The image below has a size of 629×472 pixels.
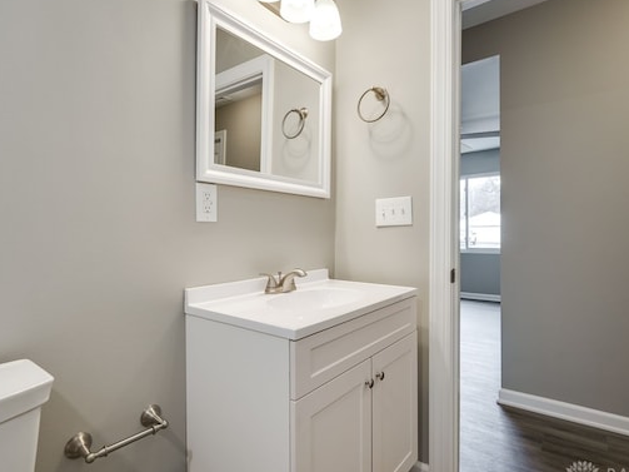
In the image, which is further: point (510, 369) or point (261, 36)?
point (510, 369)

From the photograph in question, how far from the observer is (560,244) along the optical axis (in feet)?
7.05

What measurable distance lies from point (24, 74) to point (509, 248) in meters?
2.49

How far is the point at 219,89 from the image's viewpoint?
1229 millimetres

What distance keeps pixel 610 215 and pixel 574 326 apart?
2.15 feet

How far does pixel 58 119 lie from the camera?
2.84ft

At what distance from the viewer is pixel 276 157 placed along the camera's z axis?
1.48 meters

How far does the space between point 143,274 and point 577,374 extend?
2385mm

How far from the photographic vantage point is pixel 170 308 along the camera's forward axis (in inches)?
43.9

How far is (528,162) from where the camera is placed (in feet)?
7.37

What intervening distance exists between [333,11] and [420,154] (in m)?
0.69

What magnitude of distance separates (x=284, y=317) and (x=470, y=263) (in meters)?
5.69

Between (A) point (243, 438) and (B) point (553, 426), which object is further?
(B) point (553, 426)

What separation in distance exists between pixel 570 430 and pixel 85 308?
8.03 ft

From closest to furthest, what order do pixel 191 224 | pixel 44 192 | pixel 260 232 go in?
pixel 44 192, pixel 191 224, pixel 260 232

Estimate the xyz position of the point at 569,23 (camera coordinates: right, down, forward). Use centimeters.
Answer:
(149, -125, 210)

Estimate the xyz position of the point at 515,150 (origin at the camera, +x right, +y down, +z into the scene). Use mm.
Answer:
(1278, -545, 2284)

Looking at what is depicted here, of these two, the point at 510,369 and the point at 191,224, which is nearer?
the point at 191,224

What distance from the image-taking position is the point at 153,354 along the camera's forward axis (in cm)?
108

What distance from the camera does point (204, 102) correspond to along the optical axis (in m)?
1.17

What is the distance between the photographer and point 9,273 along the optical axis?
80cm

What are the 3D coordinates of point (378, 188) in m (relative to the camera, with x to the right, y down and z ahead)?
(0.30, -0.23, 1.68)

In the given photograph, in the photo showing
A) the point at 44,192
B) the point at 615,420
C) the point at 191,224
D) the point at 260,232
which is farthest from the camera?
the point at 615,420
